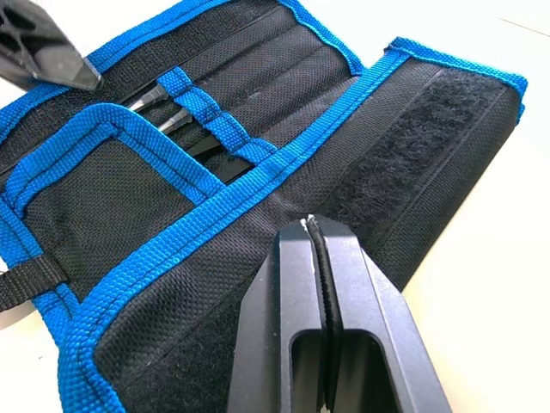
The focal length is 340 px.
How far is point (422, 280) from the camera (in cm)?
10.7
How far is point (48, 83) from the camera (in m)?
0.134
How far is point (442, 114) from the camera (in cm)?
12.4
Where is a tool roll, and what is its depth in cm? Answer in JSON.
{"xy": [138, 228], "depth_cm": 11.5}
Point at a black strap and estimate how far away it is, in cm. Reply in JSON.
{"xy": [37, 275], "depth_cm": 10.6}
